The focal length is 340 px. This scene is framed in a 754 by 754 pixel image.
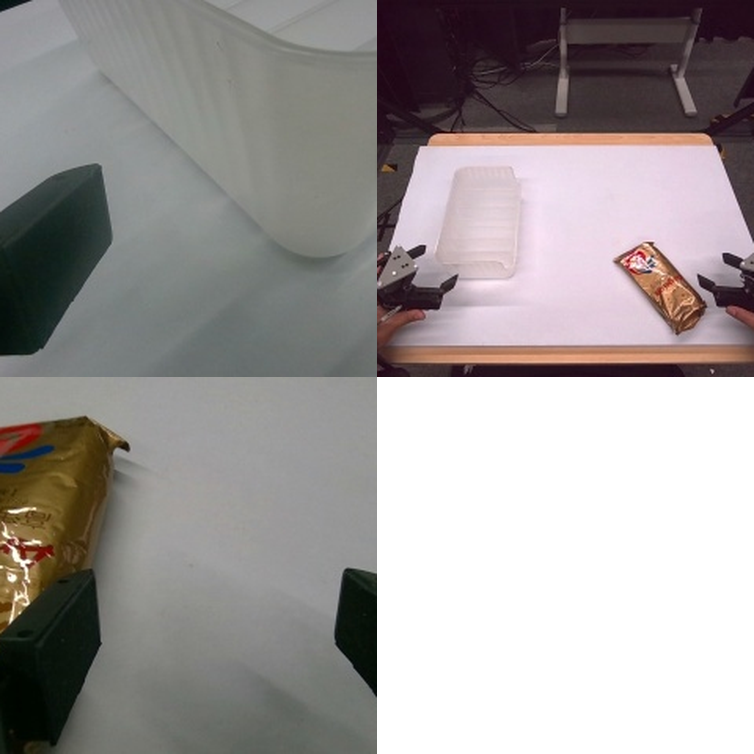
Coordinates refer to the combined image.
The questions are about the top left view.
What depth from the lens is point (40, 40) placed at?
12.04 inches

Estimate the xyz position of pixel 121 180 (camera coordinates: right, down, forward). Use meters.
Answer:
(-0.032, -0.004, 0.178)

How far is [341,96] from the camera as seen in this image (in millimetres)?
60

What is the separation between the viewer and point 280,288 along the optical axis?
12.4 centimetres

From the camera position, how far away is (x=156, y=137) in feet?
0.637

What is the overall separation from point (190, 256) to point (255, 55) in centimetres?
9.2

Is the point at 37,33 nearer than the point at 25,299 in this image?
No

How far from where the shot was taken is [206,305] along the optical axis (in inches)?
4.97

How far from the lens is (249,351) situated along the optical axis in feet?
0.369

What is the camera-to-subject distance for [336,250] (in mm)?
112

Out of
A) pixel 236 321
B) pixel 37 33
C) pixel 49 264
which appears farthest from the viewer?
pixel 37 33

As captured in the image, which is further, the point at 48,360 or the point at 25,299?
the point at 48,360

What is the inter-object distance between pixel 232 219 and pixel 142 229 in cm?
4.0

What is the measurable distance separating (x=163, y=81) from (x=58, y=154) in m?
0.094

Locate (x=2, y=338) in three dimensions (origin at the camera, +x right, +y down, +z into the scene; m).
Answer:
(-0.034, 0.028, 0.070)

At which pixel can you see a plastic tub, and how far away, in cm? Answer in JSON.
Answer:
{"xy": [321, 150], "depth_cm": 7.3}

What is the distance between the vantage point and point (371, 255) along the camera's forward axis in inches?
4.83

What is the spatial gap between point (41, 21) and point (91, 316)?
0.977 feet
